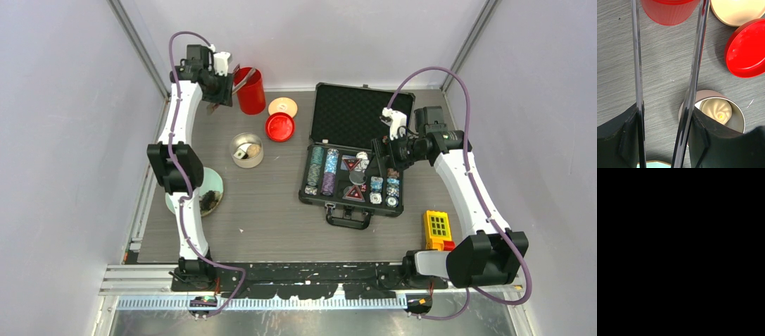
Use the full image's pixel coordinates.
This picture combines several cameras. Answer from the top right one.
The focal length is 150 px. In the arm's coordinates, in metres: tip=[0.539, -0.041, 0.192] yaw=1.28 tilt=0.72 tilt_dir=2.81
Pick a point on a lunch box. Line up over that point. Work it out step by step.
Lunch box: at (739, 113)
Spot straight below the gripper: (662, 82)
Gap right in the picture ≈ 0.139 m
Gap up in the picture ≈ -0.051 m
Picture right, in the arm's axes = (cos(yaw), sin(yaw)) = (cos(1.28), sin(1.28)) = (0.287, 0.958)
Picture up, in the arm's axes = (-sin(yaw), cos(yaw)) = (-0.958, 0.287)
Move = gap right · picture right + gap up · picture up = 0.139 · (0.287, 0.958) + (-0.051) · (-0.958, 0.287) = (0.089, 0.119) m
New position = tip + move = (0.539, -0.041) + (0.089, 0.119) = (0.628, 0.078) m
Length of the move = √(0.089² + 0.119²) = 0.149 m
Lined up to begin with (within 0.02 m)? 0.149 ≥ 0.02, so no
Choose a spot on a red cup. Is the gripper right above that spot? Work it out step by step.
Red cup: at (668, 12)
Spot straight below the gripper: (662, 82)
Gap right in the picture ≈ 0.008 m
Gap up in the picture ≈ 0.103 m
Picture right, in the arm's axes = (cos(yaw), sin(yaw)) = (cos(1.28), sin(1.28)) = (0.287, 0.958)
Picture up, in the arm's axes = (-sin(yaw), cos(yaw)) = (-0.958, 0.287)
Move = gap right · picture right + gap up · picture up = 0.008 · (0.287, 0.958) + 0.103 · (-0.958, 0.287) = (-0.096, 0.037) m
New position = tip + move = (0.539, -0.041) + (-0.096, 0.037) = (0.443, -0.004) m
Length of the move = √((-0.096)² + 0.037²) = 0.103 m
Lined up (within 0.02 m)? 0.103 ≥ 0.02, so no
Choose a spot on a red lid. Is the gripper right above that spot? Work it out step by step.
Red lid: at (757, 47)
Spot straight below the gripper: (662, 82)
Gap right in the picture ≈ 0.180 m
Gap up in the picture ≈ 0.068 m
Picture right, in the arm's axes = (cos(yaw), sin(yaw)) = (cos(1.28), sin(1.28)) = (0.287, 0.958)
Picture up, in the arm's axes = (-sin(yaw), cos(yaw)) = (-0.958, 0.287)
Move = gap right · picture right + gap up · picture up = 0.180 · (0.287, 0.958) + 0.068 · (-0.958, 0.287) = (-0.013, 0.192) m
New position = tip + move = (0.539, -0.041) + (-0.013, 0.192) = (0.526, 0.151) m
Length of the move = √((-0.013)² + 0.192²) = 0.192 m
Lined up (within 0.02 m)? 0.192 ≥ 0.02, so no
